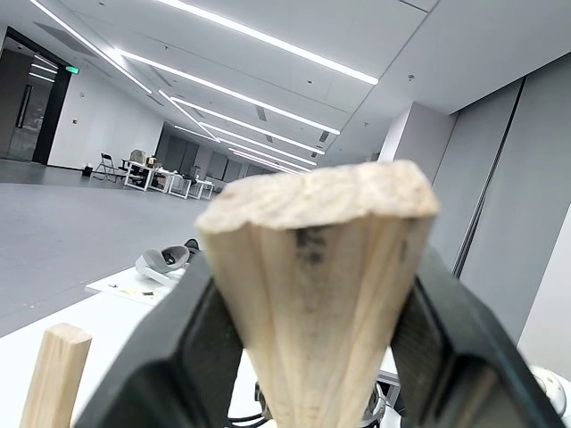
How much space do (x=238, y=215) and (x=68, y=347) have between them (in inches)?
10.63

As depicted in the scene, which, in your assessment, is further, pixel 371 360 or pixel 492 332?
pixel 371 360

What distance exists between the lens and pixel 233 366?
2.84 inches

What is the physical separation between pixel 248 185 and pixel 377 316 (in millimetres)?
47

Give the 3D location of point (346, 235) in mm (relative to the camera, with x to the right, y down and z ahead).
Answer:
(9, 2, 54)

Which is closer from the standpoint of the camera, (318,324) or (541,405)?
(541,405)

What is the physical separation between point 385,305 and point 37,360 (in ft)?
1.01

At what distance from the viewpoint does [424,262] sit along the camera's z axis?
0.07 m

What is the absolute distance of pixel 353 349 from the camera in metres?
0.07

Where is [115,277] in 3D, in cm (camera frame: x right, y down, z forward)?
(-54.9, 14.8, 80.2)

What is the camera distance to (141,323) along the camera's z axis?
6.0 cm

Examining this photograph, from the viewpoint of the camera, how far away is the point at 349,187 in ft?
0.20

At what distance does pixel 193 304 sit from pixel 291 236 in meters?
0.03

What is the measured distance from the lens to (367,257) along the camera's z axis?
0.189 feet

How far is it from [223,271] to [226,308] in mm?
12

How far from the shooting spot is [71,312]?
601 mm

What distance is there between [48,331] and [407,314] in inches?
11.80

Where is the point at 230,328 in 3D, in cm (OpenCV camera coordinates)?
(-1.8, 2.6, 7.0)

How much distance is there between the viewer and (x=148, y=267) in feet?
2.77

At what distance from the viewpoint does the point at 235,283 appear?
0.207 feet

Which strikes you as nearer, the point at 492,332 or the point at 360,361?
the point at 492,332
